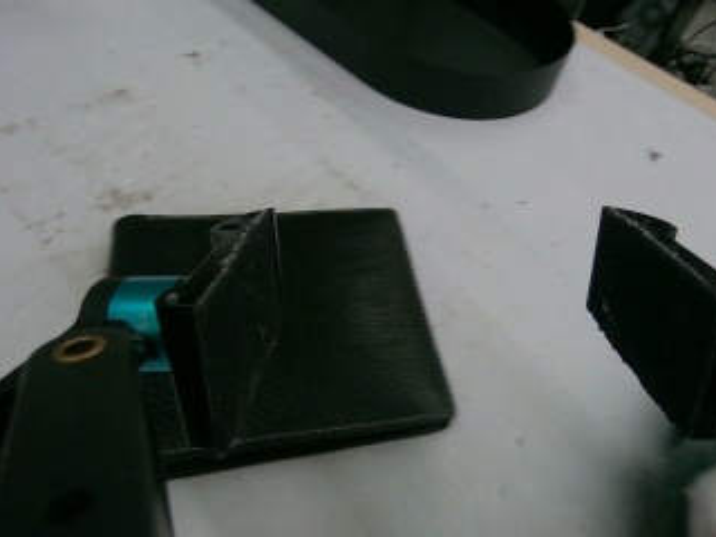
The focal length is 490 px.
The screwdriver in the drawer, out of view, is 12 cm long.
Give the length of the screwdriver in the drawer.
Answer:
12 cm
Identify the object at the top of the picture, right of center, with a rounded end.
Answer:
It is a black tray or bin with a raised rim.
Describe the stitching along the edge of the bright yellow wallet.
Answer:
The wallet is black rather than yellow, with a line of stitching along its edge.
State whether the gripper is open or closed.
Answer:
The gripper is open, with its two jaws spread wide apart.
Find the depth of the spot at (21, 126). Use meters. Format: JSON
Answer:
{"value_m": 0.236}
